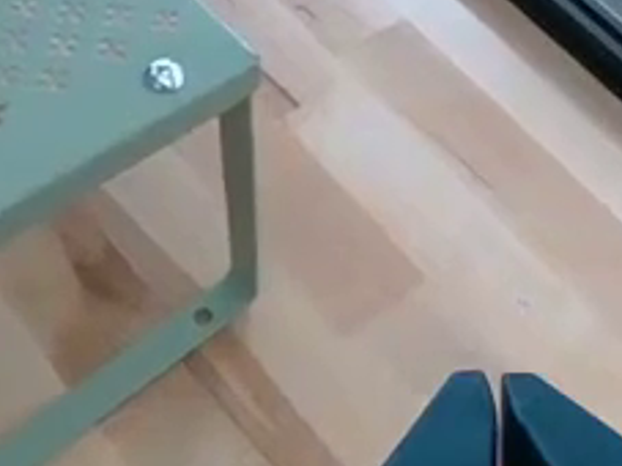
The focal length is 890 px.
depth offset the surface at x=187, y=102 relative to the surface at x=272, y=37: -7.8 in.
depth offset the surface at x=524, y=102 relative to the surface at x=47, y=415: 3.5 in.
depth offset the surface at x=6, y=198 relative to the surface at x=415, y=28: -8.9 in.
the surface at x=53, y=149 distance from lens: 8.3 in.
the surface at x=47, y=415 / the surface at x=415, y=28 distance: 9.4 in.
